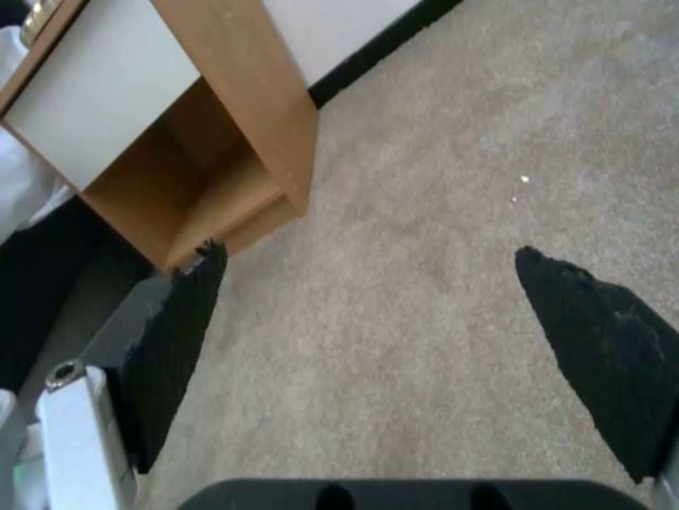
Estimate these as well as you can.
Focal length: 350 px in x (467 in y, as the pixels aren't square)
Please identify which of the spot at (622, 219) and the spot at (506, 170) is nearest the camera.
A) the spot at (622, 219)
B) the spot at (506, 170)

A

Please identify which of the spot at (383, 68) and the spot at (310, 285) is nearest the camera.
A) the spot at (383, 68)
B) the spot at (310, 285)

B

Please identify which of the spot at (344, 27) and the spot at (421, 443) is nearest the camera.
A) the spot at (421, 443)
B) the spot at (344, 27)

A

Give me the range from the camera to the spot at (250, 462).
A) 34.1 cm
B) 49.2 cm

B

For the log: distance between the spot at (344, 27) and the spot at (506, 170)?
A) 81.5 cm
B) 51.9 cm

B

